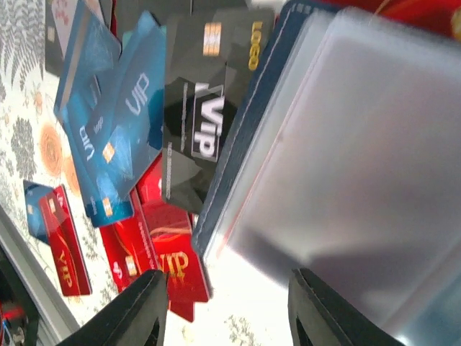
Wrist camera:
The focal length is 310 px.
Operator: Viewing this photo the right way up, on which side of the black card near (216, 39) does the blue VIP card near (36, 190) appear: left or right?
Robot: Left
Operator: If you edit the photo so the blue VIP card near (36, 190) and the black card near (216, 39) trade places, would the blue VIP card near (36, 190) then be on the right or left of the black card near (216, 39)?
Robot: Right
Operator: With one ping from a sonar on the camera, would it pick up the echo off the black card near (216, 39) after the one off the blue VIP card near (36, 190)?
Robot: No
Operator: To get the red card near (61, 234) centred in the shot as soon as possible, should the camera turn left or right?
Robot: Left
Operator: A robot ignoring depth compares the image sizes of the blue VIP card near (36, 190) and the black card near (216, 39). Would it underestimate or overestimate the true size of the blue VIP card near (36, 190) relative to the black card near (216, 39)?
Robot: Underestimate
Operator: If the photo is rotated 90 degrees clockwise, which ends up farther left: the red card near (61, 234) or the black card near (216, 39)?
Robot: The red card
